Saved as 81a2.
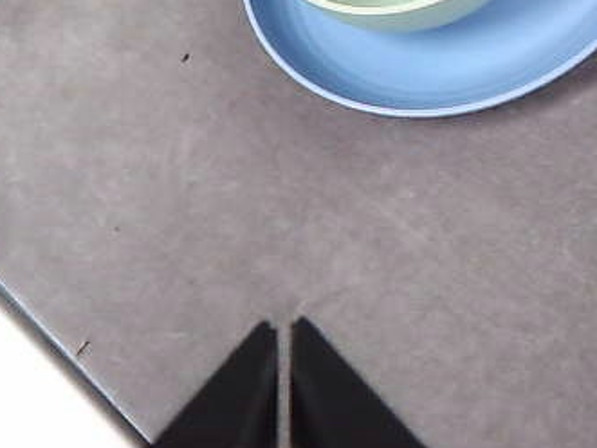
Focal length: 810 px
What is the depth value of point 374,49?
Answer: 39.2 cm.
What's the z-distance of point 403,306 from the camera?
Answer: 35.3 cm.
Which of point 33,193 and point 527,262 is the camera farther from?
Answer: Point 33,193.
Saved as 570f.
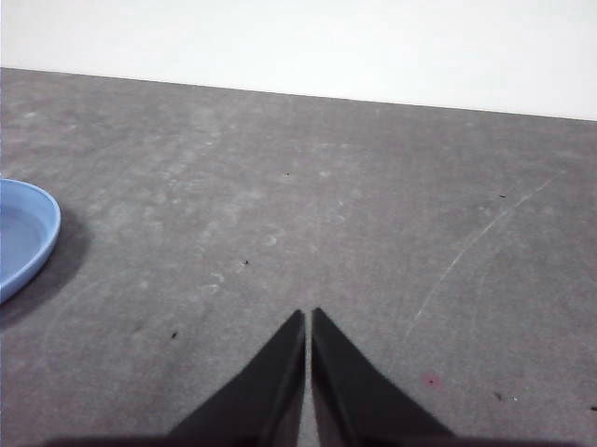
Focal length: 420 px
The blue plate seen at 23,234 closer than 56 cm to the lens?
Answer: Yes.
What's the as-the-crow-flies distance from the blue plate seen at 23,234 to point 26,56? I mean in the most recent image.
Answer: 56.9 cm.
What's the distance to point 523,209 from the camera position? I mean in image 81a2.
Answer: 34.7 cm.
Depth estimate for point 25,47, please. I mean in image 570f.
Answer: 73.1 cm.
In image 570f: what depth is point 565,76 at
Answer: 63.7 cm.
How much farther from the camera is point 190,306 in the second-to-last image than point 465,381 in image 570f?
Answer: 13.6 cm.
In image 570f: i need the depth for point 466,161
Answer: 51.4 cm.
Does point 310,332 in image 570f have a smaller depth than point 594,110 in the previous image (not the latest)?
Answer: Yes.
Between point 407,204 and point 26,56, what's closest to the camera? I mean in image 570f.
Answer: Point 407,204.
